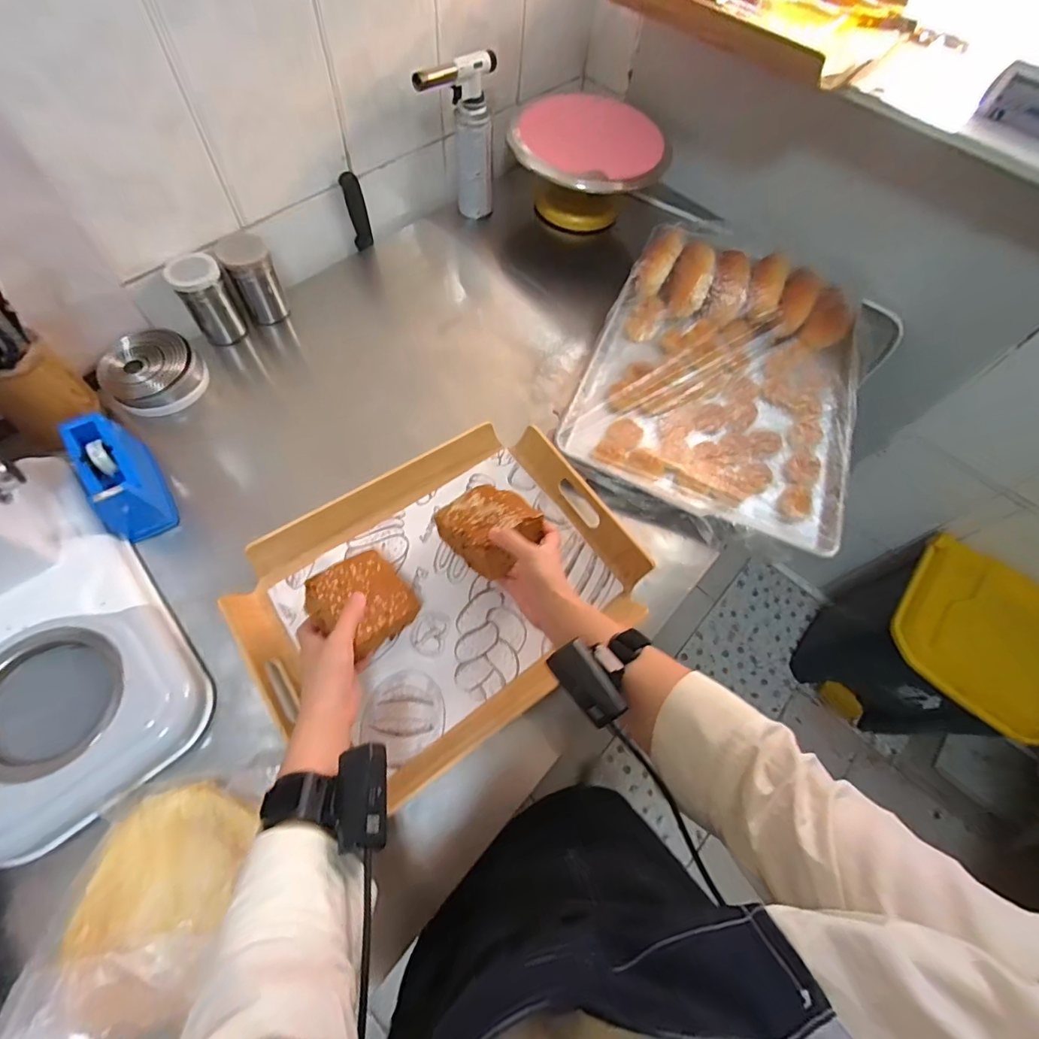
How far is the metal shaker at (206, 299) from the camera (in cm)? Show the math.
Edge pixels: (181, 256), (240, 342)
Actual span ≈ 15.2 cm
Span in pixels = √((240 - 181)² + (342 - 256)²) = 104 px
Focal length ≈ 490 px
Distance from the camera = focal length × actual span / span in pixels = 490 × 15.2 / 104 = 71.6 cm
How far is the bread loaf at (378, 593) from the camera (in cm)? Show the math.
Edge pixels: (317, 631), (397, 570)
Actual span ≈ 10.9 cm
Span in pixels = √((397 - 317)² + (631 - 570)²) = 101 px
Distance from the camera = focal length × actual span / span in pixels = 490 × 10.9 / 101 = 52.9 cm
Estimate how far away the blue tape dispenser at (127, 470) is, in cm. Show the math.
Edge pixels: (88, 414), (152, 538)
Actual span ≈ 16.8 cm
Span in pixels = √((152 - 88)² + (538 - 414)²) = 140 px
Distance from the camera = focal length × actual span / span in pixels = 490 × 16.8 / 140 = 58.8 cm
